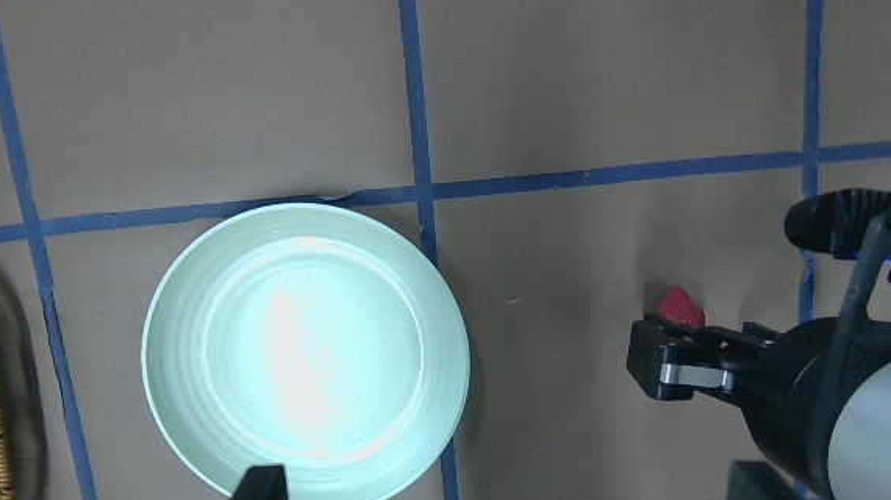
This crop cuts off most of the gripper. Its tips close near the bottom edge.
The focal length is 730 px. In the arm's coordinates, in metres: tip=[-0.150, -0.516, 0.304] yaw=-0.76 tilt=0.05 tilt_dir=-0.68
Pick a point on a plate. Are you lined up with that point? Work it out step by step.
Plate: at (307, 342)
Spot straight below the gripper: (457, 269)
Error right in the image ~ -0.096 m
Error up in the image ~ -0.044 m
Image right, in the arm's axes = (cos(yaw), sin(yaw)) = (cos(-0.76), sin(-0.76)) = (0.725, -0.689)
Image up, in the arm's axes = (-sin(yaw), cos(yaw)) = (0.689, 0.725)
Move = error right * image right + error up * image up = -0.096 * (0.725, -0.689) + (-0.044) * (0.689, 0.725) = (-0.100, 0.034) m
Goal = tip + move = (-0.150, -0.516) + (-0.100, 0.034) = (-0.250, -0.482) m
Length of the move = sqrt((-0.100)**2 + 0.034**2) = 0.106 m
Lined up (within 0.02 m)? 0.106 >= 0.02, so no
